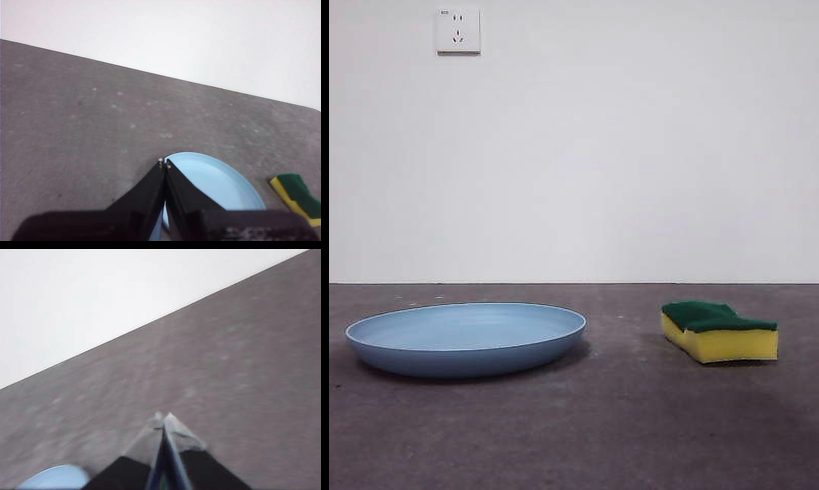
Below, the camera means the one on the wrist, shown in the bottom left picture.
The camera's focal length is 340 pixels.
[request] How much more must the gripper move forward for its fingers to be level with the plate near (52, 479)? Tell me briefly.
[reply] 28.9 centimeters or so.
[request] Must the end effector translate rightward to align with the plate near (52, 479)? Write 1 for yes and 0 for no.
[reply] 0
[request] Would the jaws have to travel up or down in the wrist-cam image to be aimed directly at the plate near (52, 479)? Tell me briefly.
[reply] Go down.
